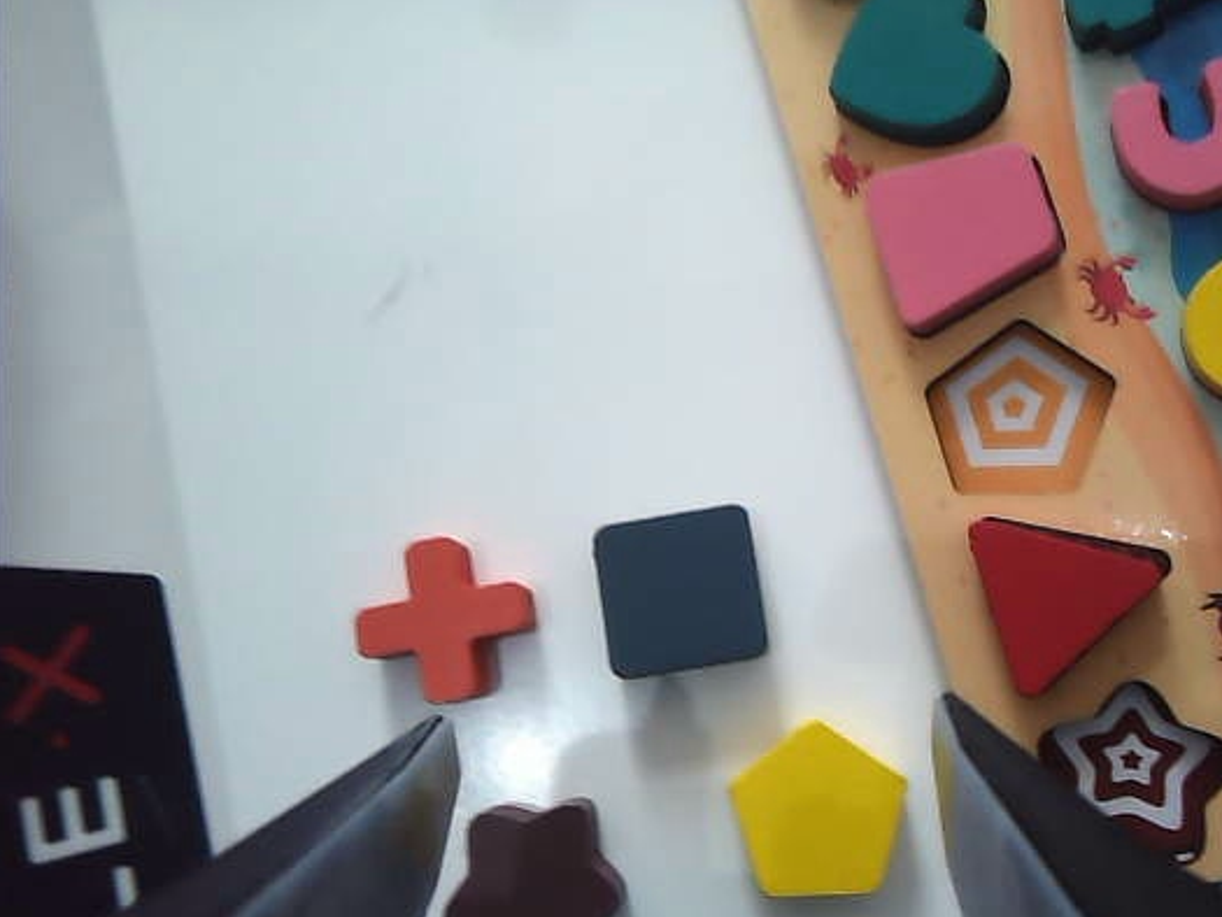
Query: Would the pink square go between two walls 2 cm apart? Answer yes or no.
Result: No
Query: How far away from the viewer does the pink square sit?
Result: 21.2 cm
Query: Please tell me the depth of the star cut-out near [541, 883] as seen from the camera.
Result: 20.7 cm
